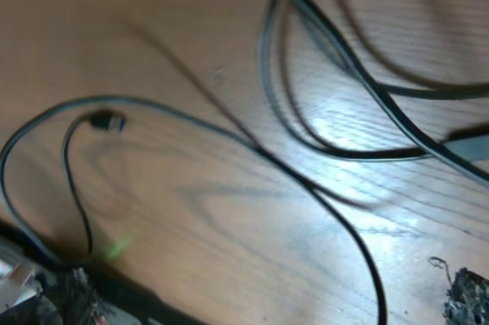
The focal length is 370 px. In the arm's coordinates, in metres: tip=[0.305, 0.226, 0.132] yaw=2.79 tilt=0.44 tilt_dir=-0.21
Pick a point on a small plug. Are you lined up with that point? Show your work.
Small plug: at (108, 120)
Spot straight below the gripper: (367, 131)
Offset right in the picture: about -0.209 m
Offset up in the picture: about -0.026 m, after correcting for the viewing angle (in raw pixels, the point is above the landing spot)
Picture right, in the arm's axes = (cos(yaw), sin(yaw)) = (cos(2.79), sin(2.79)) = (-0.939, 0.344)
Picture up, in the arm's axes = (-sin(yaw), cos(yaw)) = (-0.344, -0.939)
Move = offset right * picture right + offset up * picture up = -0.209 * (-0.939, 0.344) + (-0.026) * (-0.344, -0.939) = (0.205, -0.047) m
Goal = tip + move = (0.305, 0.226) + (0.205, -0.047) = (0.510, 0.179) m
Length of the move = sqrt(0.205^2 + (-0.047)^2) = 0.210 m
Lined up (within 0.02 m)? 0.210 >= 0.02, so no
